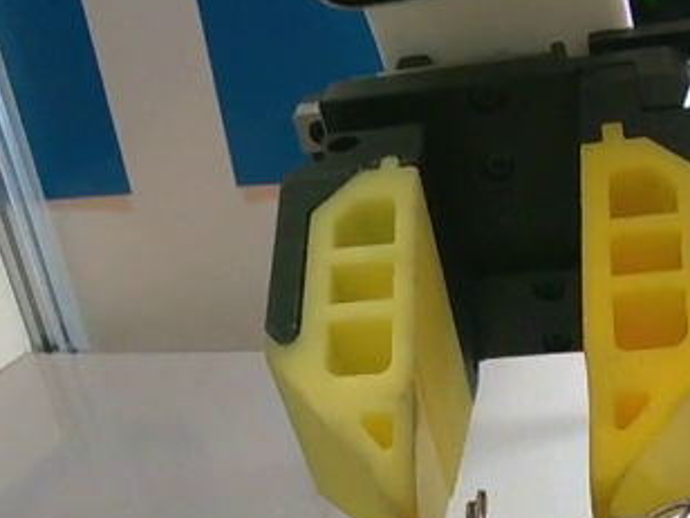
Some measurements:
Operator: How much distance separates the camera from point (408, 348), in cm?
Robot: 13.5cm, roughly.
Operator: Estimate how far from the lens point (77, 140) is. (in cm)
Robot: The camera is 88.0cm from point (77, 140).
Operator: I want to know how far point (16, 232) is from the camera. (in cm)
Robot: That's 90.6cm.
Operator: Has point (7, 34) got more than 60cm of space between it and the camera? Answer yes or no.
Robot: yes
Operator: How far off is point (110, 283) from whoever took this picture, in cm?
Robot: Around 92.6cm.
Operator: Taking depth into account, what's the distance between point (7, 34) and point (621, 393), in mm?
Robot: roughly 853mm
